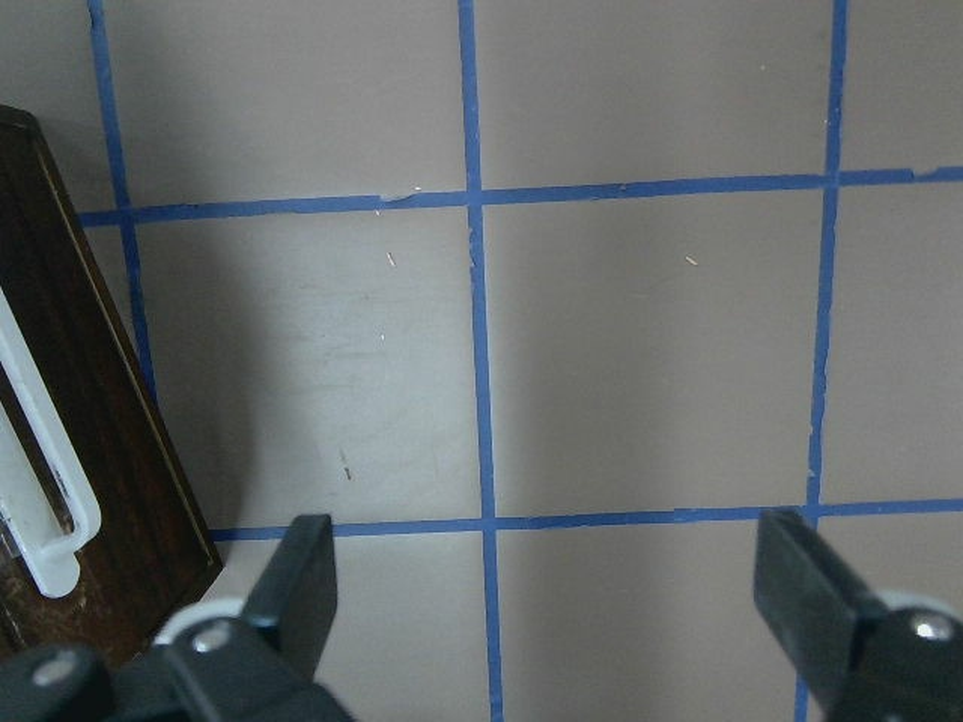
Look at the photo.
Measure how far the white handle is from the gripper's fingertips. In centimetres, please. Roughly is fine. Return JSON.
Answer:
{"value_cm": 30}
